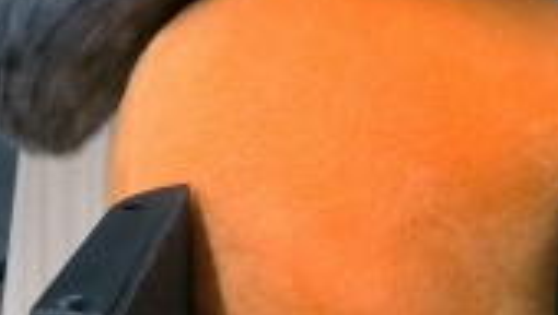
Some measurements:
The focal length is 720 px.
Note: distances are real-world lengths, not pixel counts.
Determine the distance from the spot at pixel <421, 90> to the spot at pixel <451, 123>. Approx. 6 mm.
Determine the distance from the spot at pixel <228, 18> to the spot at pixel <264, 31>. Approx. 8 mm.
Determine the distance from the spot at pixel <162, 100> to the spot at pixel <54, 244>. Approx. 155 mm.
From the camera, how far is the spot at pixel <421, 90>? Approx. 94 mm.
